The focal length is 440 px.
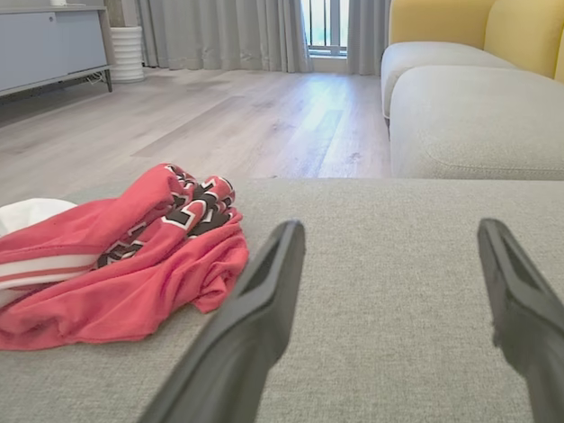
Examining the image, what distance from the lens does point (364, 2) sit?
344.5 centimetres

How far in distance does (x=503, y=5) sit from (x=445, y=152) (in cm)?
200.5

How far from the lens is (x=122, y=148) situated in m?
1.937

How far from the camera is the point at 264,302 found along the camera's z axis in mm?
80

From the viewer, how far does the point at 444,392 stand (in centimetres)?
21.4

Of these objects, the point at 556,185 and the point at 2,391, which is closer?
the point at 2,391

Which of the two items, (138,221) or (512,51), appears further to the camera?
(512,51)

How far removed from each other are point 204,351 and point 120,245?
0.884ft

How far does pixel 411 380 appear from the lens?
224 mm

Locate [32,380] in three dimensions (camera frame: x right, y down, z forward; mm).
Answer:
(-128, 89, 265)

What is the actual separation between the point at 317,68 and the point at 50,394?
12.377 feet

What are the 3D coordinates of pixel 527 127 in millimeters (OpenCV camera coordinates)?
(431, -150, 707)

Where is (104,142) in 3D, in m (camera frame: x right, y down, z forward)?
(-0.712, -0.287, 2.014)

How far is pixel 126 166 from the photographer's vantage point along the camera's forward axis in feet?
5.671

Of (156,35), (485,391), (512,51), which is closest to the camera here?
(485,391)

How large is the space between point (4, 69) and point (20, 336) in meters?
2.286

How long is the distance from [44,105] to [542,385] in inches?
116.60

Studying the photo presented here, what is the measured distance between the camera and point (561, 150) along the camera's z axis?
0.631 metres

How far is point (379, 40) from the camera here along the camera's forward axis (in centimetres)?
351.9

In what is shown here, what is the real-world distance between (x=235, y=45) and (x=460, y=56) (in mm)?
2421

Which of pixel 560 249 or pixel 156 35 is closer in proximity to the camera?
pixel 560 249

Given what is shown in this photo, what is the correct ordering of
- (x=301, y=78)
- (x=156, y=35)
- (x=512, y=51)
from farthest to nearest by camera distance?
1. (x=156, y=35)
2. (x=301, y=78)
3. (x=512, y=51)

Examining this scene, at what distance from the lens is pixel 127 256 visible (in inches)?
12.66
